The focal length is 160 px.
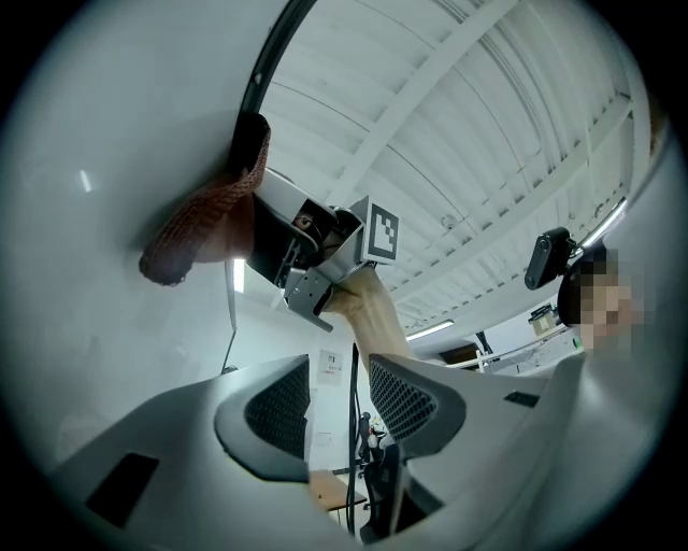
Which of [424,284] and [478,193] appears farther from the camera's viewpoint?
[424,284]

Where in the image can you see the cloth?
(199, 224)

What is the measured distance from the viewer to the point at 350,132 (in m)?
0.90

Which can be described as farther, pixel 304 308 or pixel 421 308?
pixel 421 308

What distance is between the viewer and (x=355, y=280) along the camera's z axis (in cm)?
19.3

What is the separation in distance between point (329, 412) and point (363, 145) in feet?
10.88

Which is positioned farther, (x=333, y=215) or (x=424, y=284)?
(x=424, y=284)

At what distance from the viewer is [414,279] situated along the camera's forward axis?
6.836 feet

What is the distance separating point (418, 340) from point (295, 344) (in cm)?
291.6

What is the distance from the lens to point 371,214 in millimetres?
164

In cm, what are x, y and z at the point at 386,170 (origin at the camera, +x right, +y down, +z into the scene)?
(35.0, -75.0, 108.3)

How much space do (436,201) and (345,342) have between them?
9.033ft

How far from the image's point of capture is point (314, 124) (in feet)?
2.83

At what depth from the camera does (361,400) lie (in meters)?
2.47

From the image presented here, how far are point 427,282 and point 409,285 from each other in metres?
0.28

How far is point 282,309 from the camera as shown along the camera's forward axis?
9.321 ft

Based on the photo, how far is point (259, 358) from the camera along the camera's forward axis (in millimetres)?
2179

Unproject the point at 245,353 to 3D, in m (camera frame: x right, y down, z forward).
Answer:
(-1.433, 1.267, 2.116)
